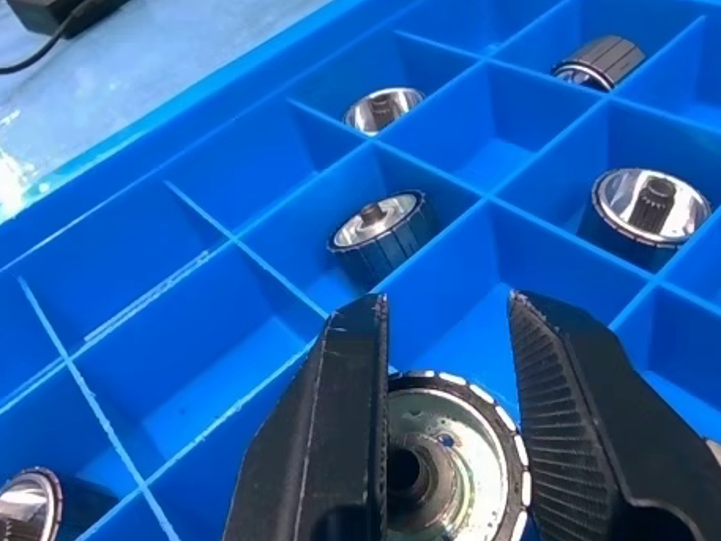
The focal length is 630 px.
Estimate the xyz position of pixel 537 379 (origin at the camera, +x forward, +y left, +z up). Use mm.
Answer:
(85, -24, -15)

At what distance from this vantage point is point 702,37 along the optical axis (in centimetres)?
18.9

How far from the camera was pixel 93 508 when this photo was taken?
151 millimetres

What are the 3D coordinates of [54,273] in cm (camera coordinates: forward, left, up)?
(18.7, 9.1, -0.1)

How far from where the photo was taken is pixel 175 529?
0.130 meters

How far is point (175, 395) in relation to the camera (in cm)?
18.3

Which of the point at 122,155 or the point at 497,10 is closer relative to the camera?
the point at 122,155

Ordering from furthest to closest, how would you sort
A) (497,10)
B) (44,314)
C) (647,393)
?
(497,10)
(44,314)
(647,393)

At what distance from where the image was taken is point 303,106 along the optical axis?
207mm

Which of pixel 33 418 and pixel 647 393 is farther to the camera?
pixel 33 418

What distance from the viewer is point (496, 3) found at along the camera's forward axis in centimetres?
23.9

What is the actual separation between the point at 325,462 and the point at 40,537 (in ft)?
0.362

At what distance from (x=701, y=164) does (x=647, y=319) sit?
56 mm

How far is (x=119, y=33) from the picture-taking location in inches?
17.29

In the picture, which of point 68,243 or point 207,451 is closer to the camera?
point 207,451

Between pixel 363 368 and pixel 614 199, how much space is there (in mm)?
117

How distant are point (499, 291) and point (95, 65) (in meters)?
0.346

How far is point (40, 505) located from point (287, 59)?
147mm

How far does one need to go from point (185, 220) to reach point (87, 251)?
0.031 m

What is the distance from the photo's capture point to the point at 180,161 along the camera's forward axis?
197mm

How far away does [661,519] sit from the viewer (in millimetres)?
59

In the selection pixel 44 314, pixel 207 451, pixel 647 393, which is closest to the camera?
pixel 647 393

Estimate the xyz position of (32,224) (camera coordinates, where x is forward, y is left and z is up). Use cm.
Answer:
(17.9, 9.3, 1.3)
